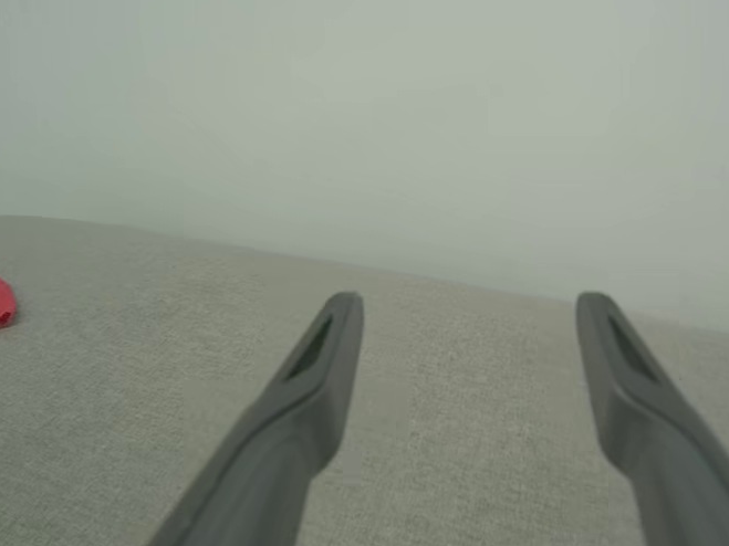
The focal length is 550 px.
**Question:** I'd like to know the distance between the spot at (x=216, y=424) and the spot at (x=417, y=507). Answer in millimetres. A rough figure will do. Digits only.
**Answer:** 132

**Question:** Next: depth of the spot at (x=23, y=319) minus depth of the spot at (x=216, y=424). Answer in millimetres. A rough figure will do. Digits only.
**Answer:** 119

**Question:** Tell me which of the spot at (x=693, y=452) and the spot at (x=657, y=73) is more distant from the lens.
**Answer:** spot at (x=657, y=73)

